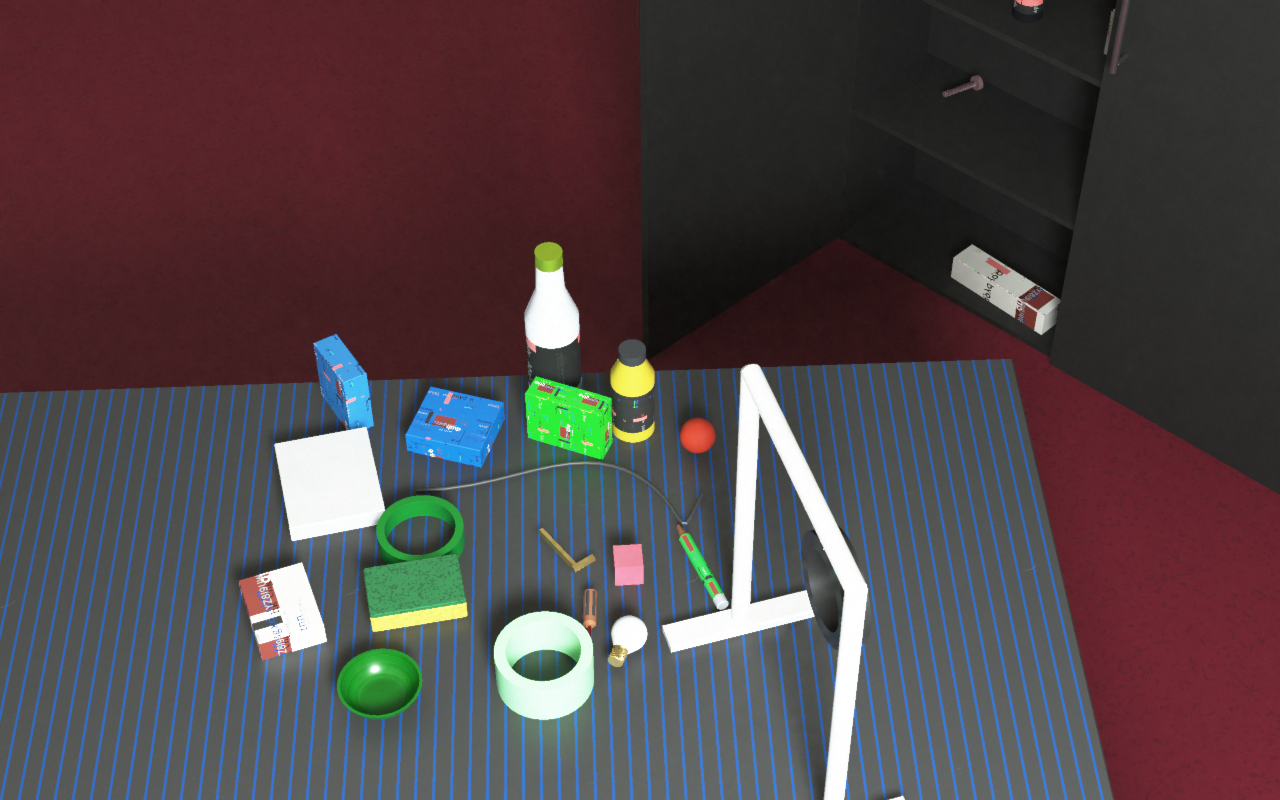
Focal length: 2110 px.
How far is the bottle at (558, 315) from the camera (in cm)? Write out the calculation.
Real span ≈ 5.9 cm
Edge pixels: (524, 317), (578, 314)
Span in pixels = √((578 − 524)² + (317 − 314)²) = 54 px
Distance from the camera = focal length × real span ÷ span in pixels = 2110 × 5.9 ÷ 54 = 230.5 cm
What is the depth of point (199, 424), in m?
2.404
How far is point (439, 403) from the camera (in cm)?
238.6
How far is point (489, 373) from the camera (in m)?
3.339
